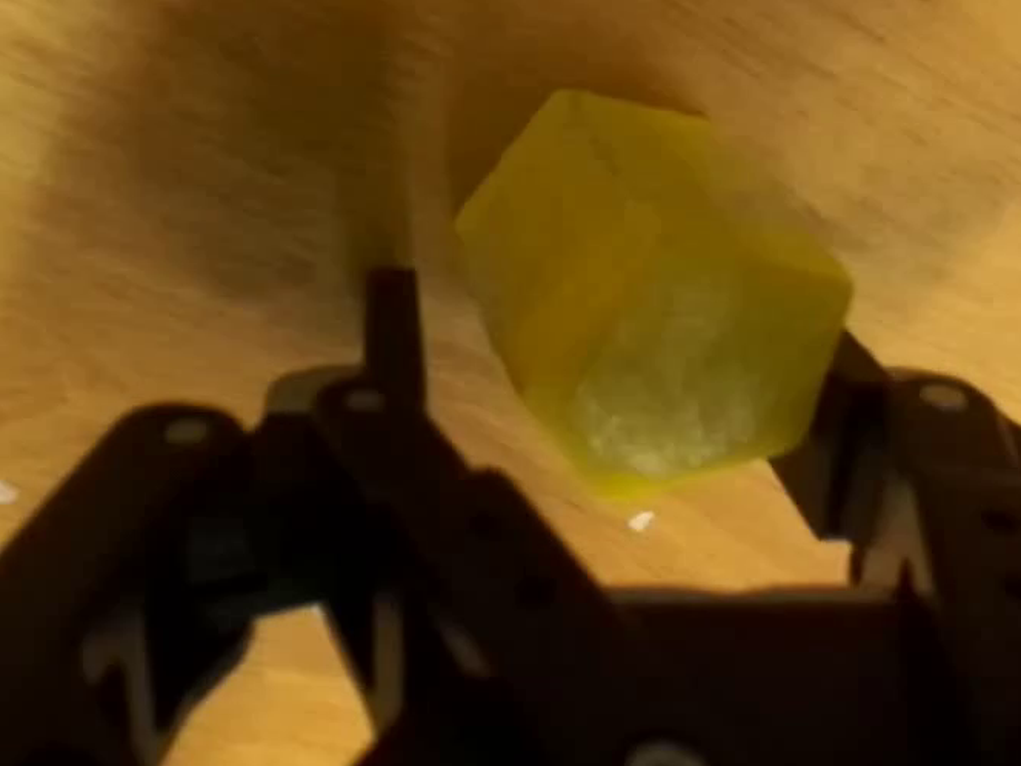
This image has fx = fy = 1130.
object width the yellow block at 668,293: 0.053 m
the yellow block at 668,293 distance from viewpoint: 0.115 m
